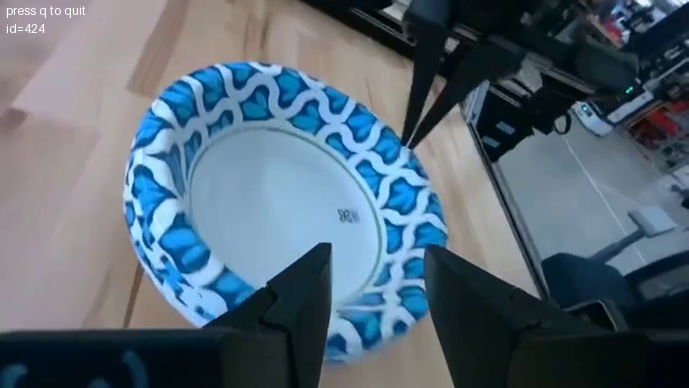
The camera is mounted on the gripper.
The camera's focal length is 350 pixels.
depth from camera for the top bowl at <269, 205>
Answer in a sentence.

The distance between the camera and the top bowl at <269, 205> comes out to 21.5 cm.

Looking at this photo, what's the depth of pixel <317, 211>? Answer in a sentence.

Pixel <317, 211> has a depth from the camera of 22.9 cm.

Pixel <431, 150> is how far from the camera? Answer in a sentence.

In camera coordinates, pixel <431, 150> has a depth of 41.9 cm.

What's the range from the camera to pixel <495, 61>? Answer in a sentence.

As far as I can tell, pixel <495, 61> is 19.6 cm from the camera.

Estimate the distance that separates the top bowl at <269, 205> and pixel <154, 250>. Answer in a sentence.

The top bowl at <269, 205> and pixel <154, 250> sit about 9.3 cm from each other.

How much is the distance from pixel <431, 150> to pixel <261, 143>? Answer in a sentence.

The straight-line distance between pixel <431, 150> and pixel <261, 143> is 24.7 cm.

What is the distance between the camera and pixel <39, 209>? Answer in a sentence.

Pixel <39, 209> appears at a camera distance of 17.3 cm.

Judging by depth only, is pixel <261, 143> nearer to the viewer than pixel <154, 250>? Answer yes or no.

No.

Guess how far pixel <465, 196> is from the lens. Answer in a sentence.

The depth at pixel <465, 196> is 40.1 cm.

